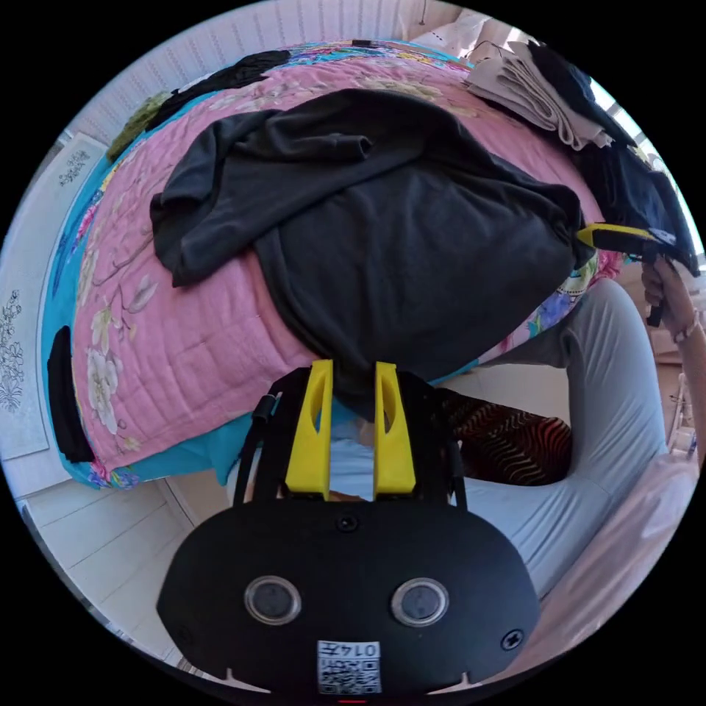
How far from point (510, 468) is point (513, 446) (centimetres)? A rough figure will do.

4 cm

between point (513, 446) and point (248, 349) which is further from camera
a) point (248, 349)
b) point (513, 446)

b) point (513, 446)

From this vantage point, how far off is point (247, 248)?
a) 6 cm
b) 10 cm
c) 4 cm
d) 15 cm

d) 15 cm

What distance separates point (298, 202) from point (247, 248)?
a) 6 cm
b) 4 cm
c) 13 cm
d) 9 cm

a) 6 cm

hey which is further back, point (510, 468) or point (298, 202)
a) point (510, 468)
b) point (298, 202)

a) point (510, 468)

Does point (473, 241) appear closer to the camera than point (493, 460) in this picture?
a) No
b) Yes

b) Yes

